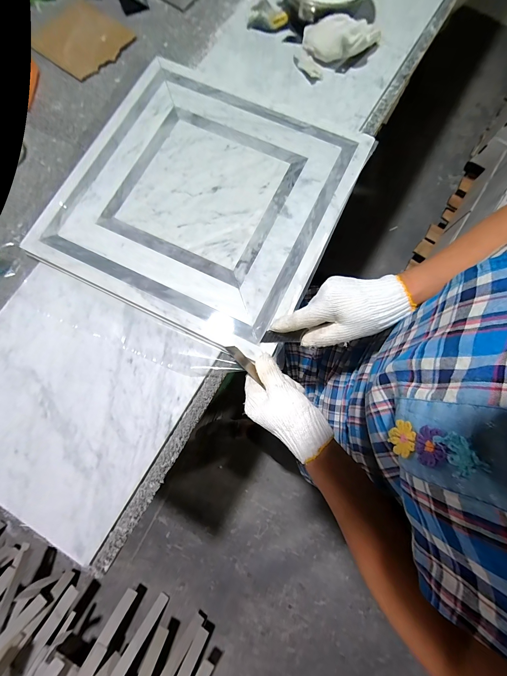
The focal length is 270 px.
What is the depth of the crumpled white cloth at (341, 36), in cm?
44.8
